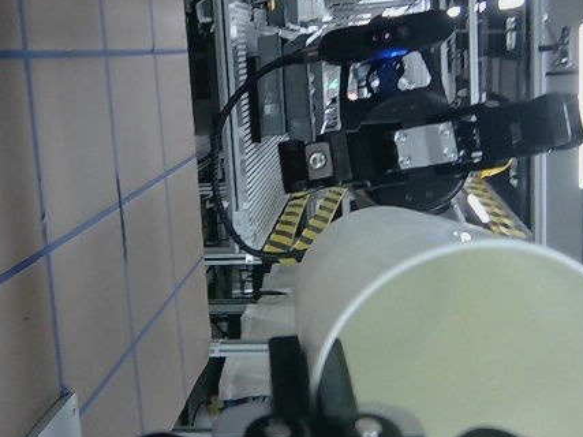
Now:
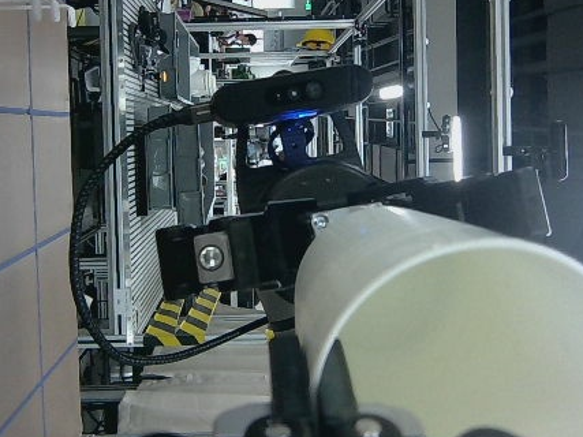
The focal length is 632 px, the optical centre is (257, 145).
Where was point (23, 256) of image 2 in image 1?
[155, 182]
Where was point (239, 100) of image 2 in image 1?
moved
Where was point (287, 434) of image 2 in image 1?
on the gripper
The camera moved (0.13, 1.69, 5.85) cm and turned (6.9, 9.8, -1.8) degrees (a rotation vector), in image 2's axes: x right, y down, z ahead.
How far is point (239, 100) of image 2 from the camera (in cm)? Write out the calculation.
In image 1: it moved, so can't triangulate
Estimated depth ≈ 33.0 cm
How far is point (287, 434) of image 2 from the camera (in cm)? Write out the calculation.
In image 1: it moves with the camera, so can't triangulate
Estimated depth ≈ 11.1 cm
